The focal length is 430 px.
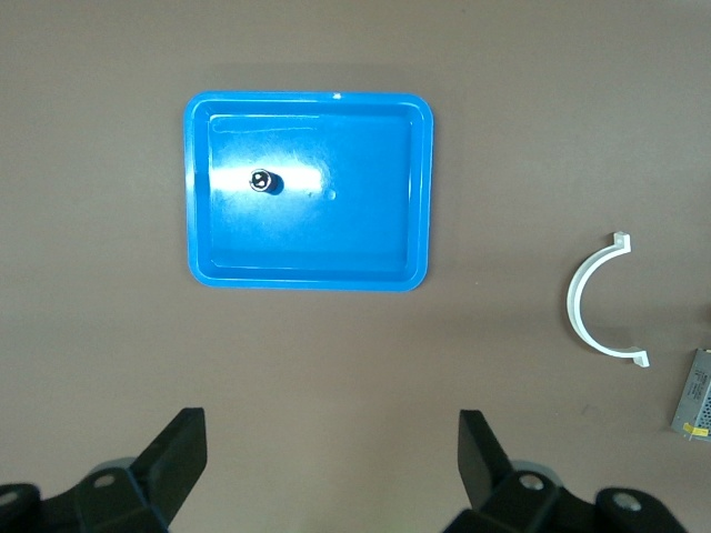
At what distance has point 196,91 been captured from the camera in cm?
59.4

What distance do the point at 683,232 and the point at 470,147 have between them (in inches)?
12.96

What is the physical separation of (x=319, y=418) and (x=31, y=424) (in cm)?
45.2

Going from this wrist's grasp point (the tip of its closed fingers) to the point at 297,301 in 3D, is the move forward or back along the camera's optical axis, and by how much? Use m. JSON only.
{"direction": "forward", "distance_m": 0.469}

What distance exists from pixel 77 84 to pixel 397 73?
17.55 inches

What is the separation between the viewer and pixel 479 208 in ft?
1.998

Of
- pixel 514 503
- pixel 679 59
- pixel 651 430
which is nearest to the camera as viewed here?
pixel 514 503

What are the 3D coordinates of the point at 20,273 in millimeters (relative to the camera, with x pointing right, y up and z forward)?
(-504, -4, 635)

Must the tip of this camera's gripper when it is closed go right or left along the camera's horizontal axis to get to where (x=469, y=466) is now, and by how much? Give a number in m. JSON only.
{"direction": "right", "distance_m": 0.046}

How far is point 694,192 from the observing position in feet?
1.965

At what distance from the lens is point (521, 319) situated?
63.0cm

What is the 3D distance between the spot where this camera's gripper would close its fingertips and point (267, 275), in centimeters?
47.1

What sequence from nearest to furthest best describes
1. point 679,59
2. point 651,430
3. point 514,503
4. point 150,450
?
1. point 514,503
2. point 150,450
3. point 679,59
4. point 651,430

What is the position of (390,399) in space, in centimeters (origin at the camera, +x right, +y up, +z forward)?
(4.8, -19.4, 65.1)

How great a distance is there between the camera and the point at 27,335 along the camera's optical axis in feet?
2.128

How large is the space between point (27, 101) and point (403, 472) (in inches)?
30.41

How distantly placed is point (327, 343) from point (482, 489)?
52.9 centimetres

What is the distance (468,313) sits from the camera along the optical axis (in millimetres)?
630

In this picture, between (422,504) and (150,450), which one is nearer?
(150,450)

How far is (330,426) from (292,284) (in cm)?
23.1

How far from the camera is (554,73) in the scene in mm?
581

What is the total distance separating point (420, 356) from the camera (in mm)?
641

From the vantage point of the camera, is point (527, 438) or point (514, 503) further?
point (527, 438)

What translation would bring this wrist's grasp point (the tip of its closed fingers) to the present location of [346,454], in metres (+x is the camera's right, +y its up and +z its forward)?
(-0.010, -0.222, 0.501)

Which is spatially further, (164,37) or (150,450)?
(164,37)

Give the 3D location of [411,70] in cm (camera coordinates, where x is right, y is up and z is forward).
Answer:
(7.2, 27.4, 58.5)

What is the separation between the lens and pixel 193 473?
5.64 inches
